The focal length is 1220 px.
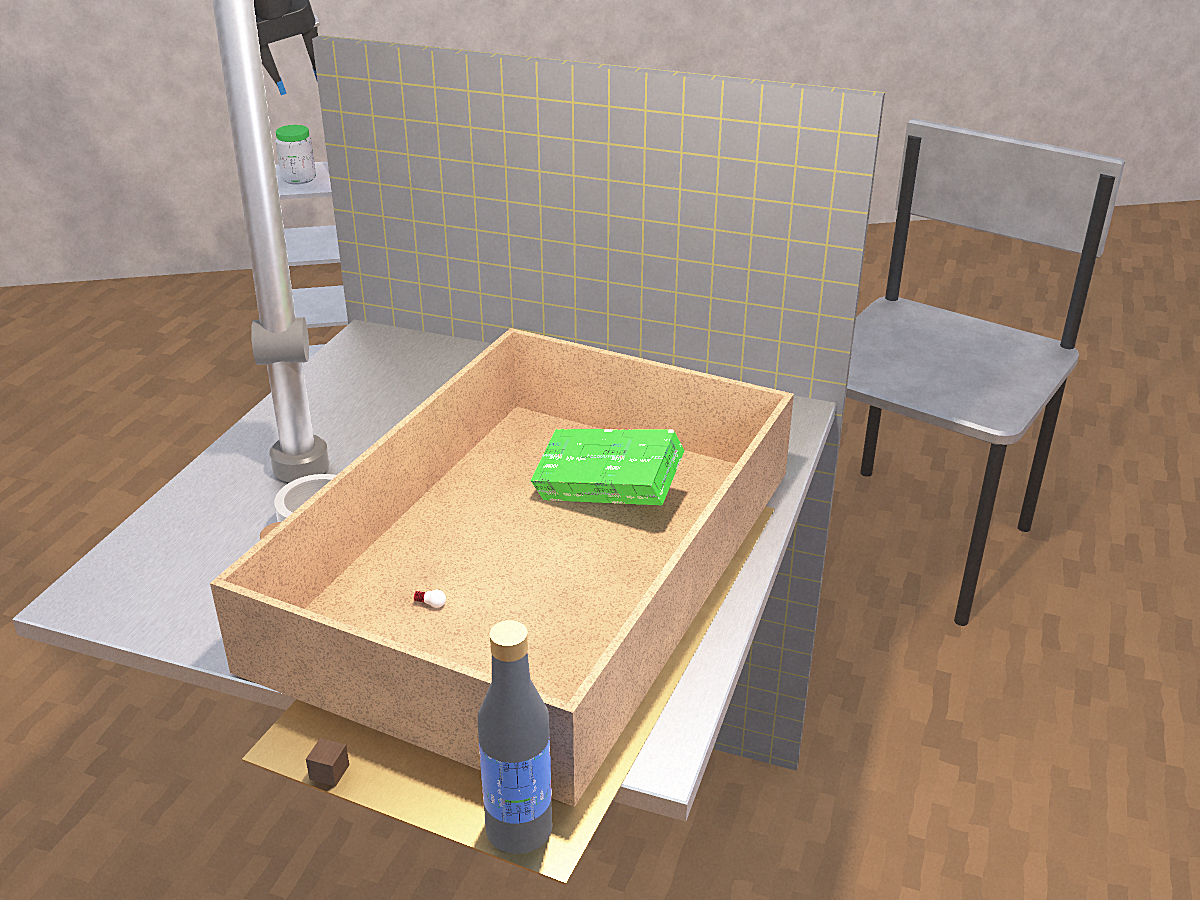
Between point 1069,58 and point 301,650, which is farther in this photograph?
point 1069,58

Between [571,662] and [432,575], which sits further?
[432,575]

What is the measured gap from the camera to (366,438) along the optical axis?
164.4cm

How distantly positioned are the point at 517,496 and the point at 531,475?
0.160 ft

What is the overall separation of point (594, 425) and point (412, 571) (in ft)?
1.23

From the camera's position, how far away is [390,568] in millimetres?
1402

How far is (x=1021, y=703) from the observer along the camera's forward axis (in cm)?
226.5

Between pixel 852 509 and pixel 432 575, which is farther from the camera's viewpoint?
pixel 852 509

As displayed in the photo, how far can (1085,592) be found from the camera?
2532 mm

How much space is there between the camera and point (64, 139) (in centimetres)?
354.5

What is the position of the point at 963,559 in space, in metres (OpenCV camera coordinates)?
(0.782, 0.236, 2.624)

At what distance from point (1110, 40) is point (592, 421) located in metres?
3.12

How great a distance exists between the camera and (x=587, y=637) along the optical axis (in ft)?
4.28

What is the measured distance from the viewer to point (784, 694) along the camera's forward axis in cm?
204.5

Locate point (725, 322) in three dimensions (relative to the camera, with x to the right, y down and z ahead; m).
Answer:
(0.177, -0.179, 1.715)

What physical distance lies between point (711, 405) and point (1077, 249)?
3.853ft

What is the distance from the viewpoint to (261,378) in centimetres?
327.6
